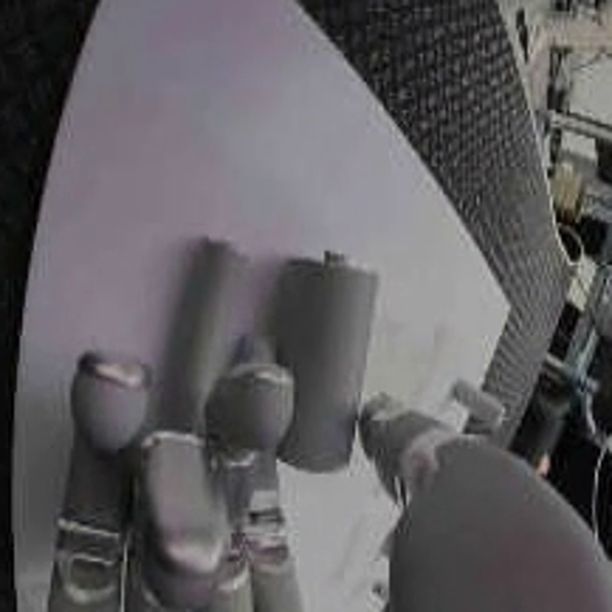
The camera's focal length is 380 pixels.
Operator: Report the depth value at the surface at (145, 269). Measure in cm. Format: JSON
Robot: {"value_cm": 10.4}
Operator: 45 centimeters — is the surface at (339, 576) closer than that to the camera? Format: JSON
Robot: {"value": true}
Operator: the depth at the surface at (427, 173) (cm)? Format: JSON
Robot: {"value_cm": 19.7}
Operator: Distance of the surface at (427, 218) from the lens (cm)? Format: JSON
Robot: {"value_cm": 20.6}
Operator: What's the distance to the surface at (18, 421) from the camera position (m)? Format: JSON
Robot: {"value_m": 0.083}
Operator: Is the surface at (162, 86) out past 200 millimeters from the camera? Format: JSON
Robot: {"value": false}
